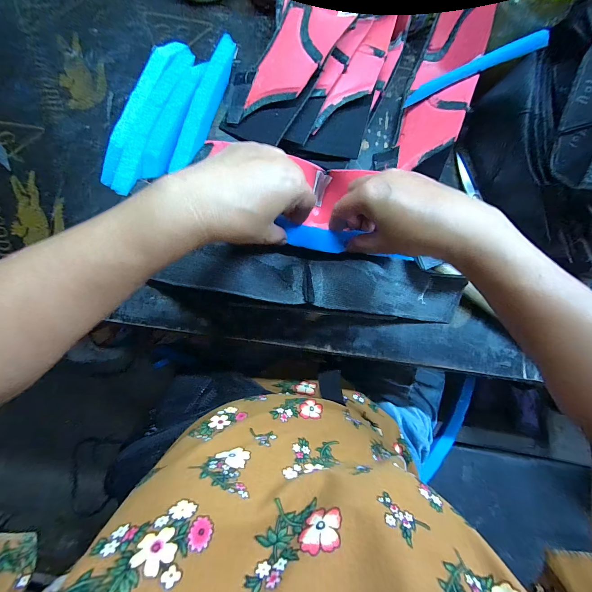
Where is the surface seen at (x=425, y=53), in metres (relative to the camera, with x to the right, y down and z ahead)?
(0.180, -0.336, 0.402)

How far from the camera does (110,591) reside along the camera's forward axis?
13.5 centimetres

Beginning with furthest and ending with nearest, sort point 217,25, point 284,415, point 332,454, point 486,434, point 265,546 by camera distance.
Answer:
point 486,434 > point 217,25 > point 284,415 > point 332,454 > point 265,546

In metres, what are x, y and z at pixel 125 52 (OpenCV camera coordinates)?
(-0.221, -0.315, 0.376)

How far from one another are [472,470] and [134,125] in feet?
2.623

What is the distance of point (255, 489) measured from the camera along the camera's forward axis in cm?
20.5

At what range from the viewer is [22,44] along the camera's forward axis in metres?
0.359

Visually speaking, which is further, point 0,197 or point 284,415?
point 0,197

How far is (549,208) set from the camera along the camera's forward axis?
32.0 centimetres

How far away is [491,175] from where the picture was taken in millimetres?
383

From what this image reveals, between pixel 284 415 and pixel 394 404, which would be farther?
pixel 394 404

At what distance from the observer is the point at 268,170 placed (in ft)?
0.719

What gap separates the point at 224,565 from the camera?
0.528ft

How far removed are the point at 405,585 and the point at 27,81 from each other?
2.004 feet

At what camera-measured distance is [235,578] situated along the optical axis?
161mm

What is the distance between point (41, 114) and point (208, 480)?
457 millimetres

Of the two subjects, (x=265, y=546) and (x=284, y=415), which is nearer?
(x=265, y=546)

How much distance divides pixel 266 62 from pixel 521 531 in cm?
87.3

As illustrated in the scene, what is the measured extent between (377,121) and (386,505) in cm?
43.4

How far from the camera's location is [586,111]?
0.939 ft

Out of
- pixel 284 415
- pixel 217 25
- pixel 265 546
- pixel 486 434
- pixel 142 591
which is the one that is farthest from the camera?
pixel 486 434

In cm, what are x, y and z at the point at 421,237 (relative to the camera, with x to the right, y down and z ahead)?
(10.0, -4.7, 23.2)

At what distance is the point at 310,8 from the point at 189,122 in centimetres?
19.3
